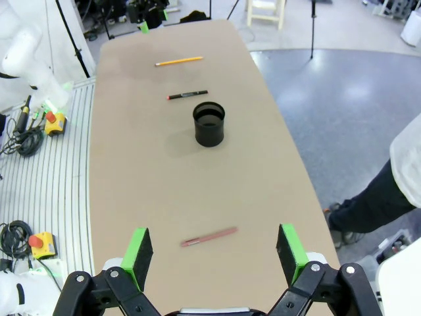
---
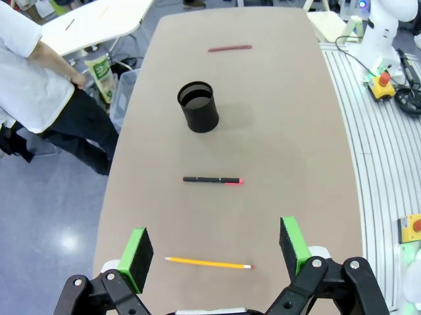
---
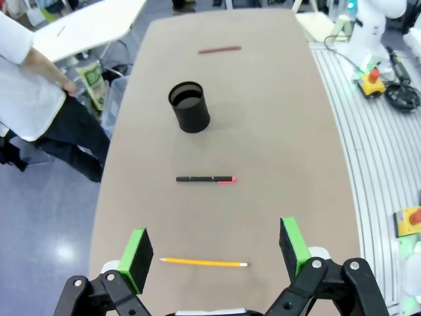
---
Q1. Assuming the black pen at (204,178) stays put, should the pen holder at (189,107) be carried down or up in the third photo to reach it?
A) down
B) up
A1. A) down

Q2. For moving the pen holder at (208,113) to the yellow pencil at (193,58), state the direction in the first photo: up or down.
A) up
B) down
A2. A) up

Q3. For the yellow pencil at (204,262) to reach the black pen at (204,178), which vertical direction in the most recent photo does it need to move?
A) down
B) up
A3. B) up

